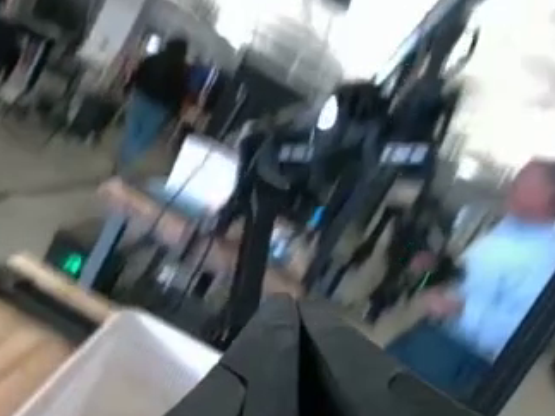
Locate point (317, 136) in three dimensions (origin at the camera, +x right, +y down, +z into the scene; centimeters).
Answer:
(4.3, -7.8, 62.4)

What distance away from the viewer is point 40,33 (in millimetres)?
4612

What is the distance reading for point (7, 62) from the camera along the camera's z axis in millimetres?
4638

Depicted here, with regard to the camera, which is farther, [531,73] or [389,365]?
[531,73]

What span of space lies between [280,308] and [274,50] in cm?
478.5

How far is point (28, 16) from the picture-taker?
4571 millimetres

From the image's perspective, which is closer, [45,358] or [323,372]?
[323,372]

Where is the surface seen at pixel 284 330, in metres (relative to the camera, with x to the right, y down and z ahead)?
(0.001, 0.019, 0.087)

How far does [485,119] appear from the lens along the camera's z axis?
13.877 ft

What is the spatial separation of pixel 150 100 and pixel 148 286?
2293 millimetres

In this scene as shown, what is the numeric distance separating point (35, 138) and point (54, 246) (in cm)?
286.5

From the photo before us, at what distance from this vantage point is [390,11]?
4.48m

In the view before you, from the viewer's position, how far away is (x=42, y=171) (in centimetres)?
444.4

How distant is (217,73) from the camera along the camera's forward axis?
14.727 feet

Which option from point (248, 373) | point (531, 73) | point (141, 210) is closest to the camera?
point (248, 373)

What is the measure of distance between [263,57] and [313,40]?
43.3 cm

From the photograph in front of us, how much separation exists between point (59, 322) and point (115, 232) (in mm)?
1204

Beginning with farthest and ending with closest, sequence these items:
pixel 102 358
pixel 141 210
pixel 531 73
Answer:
1. pixel 531 73
2. pixel 141 210
3. pixel 102 358

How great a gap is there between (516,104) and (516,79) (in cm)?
17.1

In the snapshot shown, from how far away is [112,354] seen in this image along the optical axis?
0.51 meters

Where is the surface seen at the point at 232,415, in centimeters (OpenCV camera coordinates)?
(-0.5, 2.3, 6.0)

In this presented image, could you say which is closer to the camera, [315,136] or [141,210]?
[315,136]

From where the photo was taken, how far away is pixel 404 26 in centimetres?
451.6
